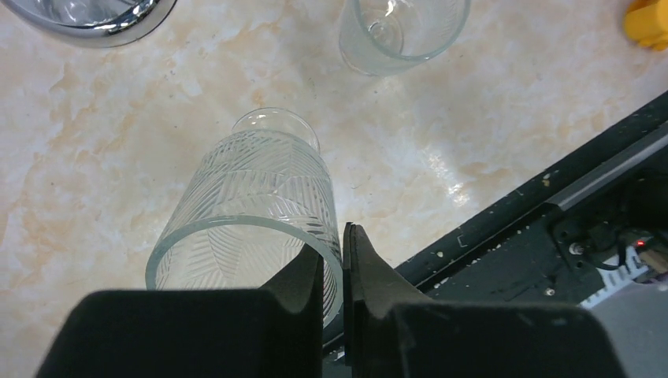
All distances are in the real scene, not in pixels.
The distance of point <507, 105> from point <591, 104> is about 4 inches.
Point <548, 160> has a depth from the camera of 13 inches.
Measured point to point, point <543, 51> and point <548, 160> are 4 inches apart.
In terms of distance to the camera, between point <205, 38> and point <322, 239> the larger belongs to point <205, 38>.
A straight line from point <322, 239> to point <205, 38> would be 10 inches long.
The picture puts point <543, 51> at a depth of 13 inches.
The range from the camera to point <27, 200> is 12 inches.
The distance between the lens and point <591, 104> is 13 inches.
